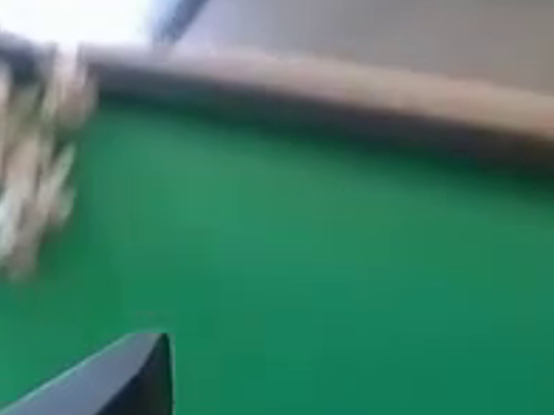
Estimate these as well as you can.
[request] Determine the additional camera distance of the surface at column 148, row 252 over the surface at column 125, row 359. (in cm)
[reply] 35.1 centimetres
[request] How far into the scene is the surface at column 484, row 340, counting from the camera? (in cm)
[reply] 35.4 centimetres
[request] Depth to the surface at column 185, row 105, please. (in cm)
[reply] 49.5 centimetres
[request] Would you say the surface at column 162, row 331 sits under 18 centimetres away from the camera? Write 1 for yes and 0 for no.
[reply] 0
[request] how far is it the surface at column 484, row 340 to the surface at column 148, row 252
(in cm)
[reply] 17.2 centimetres
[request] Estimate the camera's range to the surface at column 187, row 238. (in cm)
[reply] 44.3 centimetres
